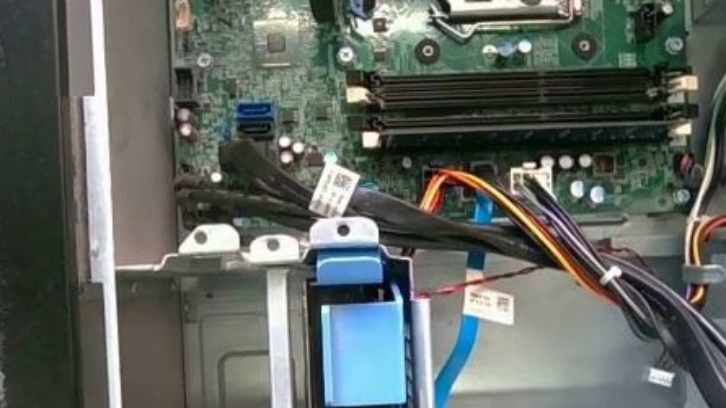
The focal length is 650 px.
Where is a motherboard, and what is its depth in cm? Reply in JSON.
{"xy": [390, 33], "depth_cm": 30.4}
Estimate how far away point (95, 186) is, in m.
0.153
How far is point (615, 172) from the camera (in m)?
0.303
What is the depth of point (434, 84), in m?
0.297
